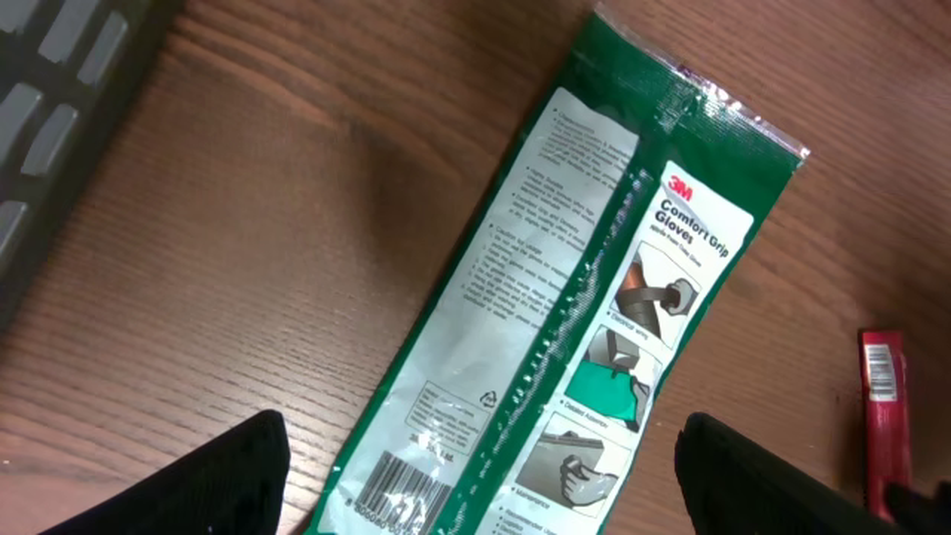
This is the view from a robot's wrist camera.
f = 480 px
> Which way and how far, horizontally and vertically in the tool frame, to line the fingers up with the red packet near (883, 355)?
It's 244 mm to the right and 102 mm down in the gripper's frame.
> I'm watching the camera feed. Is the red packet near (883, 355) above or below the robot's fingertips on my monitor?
The red packet near (883, 355) appears above the robot's fingertips in the picture.
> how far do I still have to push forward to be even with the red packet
166 mm in the pointing direction.
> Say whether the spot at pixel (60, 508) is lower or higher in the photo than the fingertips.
The spot at pixel (60, 508) is lower in the photo.
